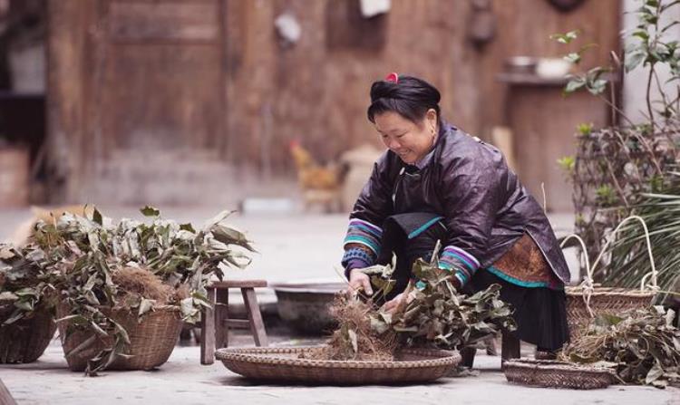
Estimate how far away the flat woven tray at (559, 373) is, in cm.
850.9
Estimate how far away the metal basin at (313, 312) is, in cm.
1172.9
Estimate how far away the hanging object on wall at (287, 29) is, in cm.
2610.6
